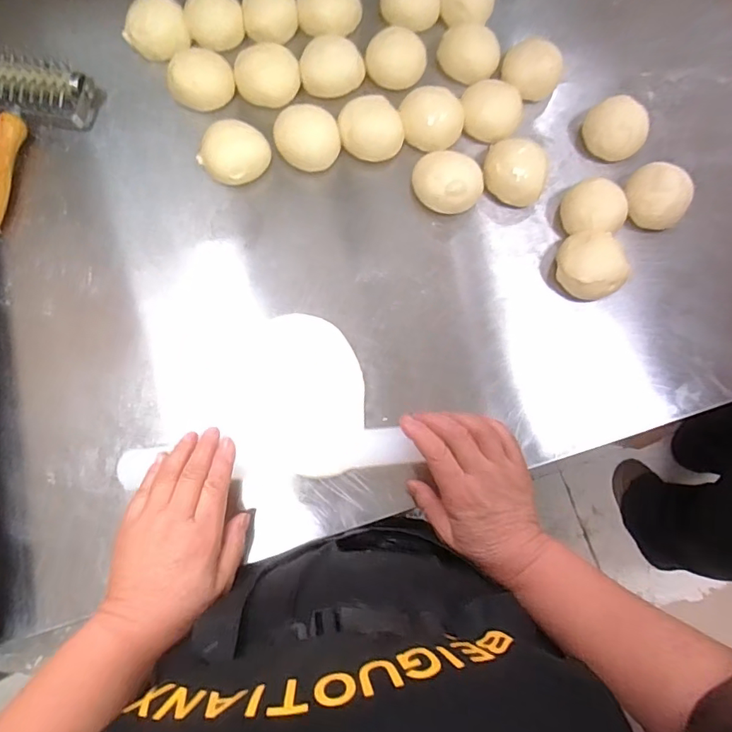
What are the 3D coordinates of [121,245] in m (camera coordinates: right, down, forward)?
(-0.234, -0.116, 0.479)

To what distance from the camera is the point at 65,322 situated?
1.500 ft

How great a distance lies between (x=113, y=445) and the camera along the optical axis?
0.431m

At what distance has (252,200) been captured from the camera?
0.503 m

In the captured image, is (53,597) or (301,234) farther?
(301,234)

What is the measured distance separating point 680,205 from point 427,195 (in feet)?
0.815

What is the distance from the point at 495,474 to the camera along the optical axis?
393mm

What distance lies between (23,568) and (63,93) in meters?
0.440

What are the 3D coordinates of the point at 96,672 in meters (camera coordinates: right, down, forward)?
(-0.169, 0.192, 0.313)

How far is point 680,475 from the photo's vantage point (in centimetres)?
136.0

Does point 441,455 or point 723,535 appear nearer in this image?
point 441,455

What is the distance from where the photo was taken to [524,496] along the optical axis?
400mm

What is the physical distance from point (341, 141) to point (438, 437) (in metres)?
0.322

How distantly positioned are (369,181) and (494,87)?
16.0 centimetres

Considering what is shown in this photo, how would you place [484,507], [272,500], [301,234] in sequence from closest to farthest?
[484,507]
[272,500]
[301,234]

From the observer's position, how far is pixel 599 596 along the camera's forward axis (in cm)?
36.0

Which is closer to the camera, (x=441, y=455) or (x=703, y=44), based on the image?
(x=441, y=455)

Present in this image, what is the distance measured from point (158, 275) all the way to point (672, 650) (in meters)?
0.499

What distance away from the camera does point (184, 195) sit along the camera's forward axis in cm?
49.3

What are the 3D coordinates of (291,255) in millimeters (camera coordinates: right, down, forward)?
(-74, -109, 496)

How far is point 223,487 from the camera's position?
372mm

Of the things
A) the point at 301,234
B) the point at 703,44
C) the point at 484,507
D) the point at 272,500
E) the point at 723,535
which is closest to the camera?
the point at 484,507

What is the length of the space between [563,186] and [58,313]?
1.693 feet
